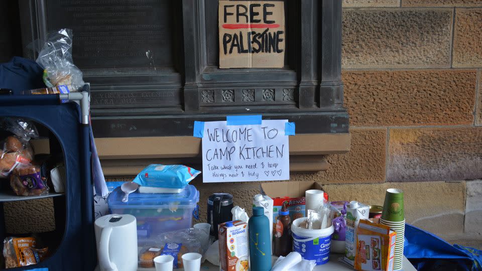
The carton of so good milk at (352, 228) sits 221.4 centimetres from the camera.
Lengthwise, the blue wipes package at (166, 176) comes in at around 27.0 centimetres.
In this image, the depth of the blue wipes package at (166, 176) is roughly 235.0 centimetres.
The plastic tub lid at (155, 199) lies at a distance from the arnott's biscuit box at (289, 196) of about 68.2 centimetres.
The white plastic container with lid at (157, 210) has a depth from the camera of 236.5 centimetres.
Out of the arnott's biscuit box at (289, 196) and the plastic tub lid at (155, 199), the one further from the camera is the arnott's biscuit box.
